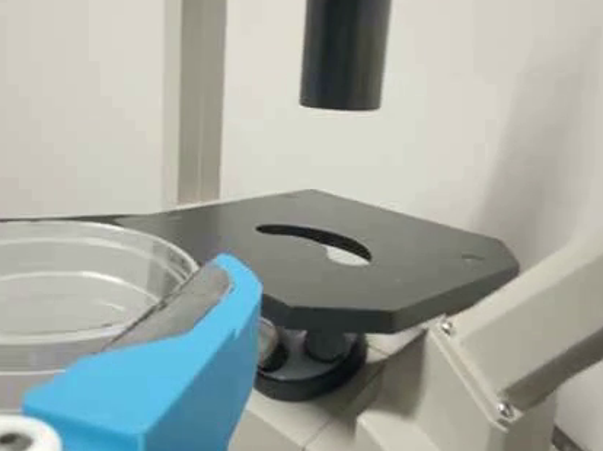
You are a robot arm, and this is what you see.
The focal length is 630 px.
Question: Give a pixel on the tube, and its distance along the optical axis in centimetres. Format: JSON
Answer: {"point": [345, 25], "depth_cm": 32.4}

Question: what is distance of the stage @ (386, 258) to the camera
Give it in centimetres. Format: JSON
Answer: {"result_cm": 35.1}

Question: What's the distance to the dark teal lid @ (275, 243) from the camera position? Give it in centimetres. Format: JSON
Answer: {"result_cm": null}

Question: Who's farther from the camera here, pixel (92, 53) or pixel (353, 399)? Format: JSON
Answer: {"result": "pixel (92, 53)"}

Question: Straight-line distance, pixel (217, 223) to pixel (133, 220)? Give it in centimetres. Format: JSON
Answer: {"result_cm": 5.3}

